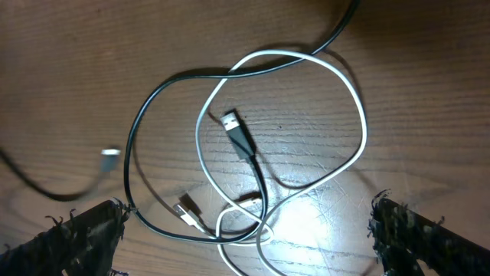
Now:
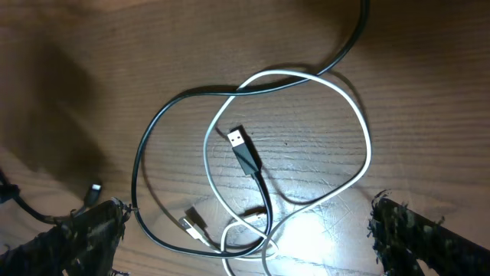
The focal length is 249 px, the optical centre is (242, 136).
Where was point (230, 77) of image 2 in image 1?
[221, 59]
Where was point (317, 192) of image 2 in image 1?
[312, 176]
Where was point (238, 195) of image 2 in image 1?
[232, 181]
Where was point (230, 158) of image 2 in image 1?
[224, 143]
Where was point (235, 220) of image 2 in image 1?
[230, 205]
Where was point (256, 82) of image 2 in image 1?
[248, 63]
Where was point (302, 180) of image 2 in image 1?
[297, 164]
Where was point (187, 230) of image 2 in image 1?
[182, 216]
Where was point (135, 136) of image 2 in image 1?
[125, 123]
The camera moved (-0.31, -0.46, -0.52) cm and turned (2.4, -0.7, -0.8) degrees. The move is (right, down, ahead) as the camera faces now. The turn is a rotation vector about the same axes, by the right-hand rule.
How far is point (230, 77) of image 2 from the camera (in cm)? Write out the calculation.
Match in image 1: (221, 59)
Lens distortion: small
Corrected for the turn = (221, 59) rotated by (-2.4, 0.7, 0.8) degrees = (225, 70)
Parallax in y = 70 - 77 = -7 px, too small to triangulate
Estimated depth ≈ 20.4 cm
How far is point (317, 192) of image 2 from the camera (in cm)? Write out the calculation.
Match in image 1: (312, 176)
Lens distortion: small
Corrected for the turn = (312, 176) rotated by (-2.4, 0.7, 0.8) degrees = (315, 188)
Parallax in y = 188 - 192 = -4 px, too small to triangulate
Estimated depth ≈ 20.5 cm
